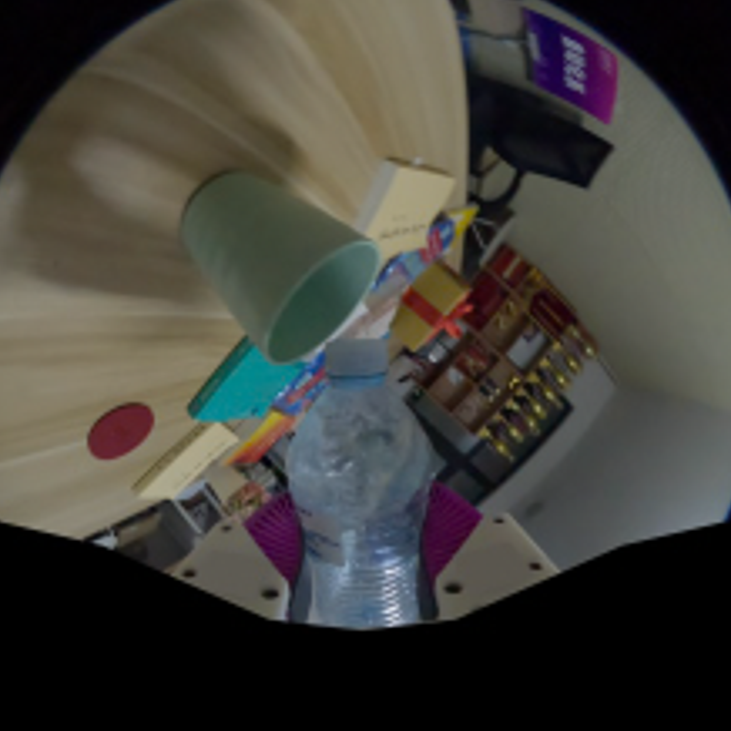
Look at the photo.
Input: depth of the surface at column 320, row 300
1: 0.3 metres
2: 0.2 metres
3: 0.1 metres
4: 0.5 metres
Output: 2
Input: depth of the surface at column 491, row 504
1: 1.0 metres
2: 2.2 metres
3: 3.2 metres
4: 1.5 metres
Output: 3
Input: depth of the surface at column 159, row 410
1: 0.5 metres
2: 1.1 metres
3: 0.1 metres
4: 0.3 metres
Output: 4
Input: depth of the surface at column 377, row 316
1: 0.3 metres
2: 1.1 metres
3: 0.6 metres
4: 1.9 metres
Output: 3
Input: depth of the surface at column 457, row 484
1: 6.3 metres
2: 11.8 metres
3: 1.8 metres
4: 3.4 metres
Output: 4
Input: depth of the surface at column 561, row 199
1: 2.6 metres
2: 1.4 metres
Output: 2
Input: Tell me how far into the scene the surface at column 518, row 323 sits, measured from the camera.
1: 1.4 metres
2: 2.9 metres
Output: 2
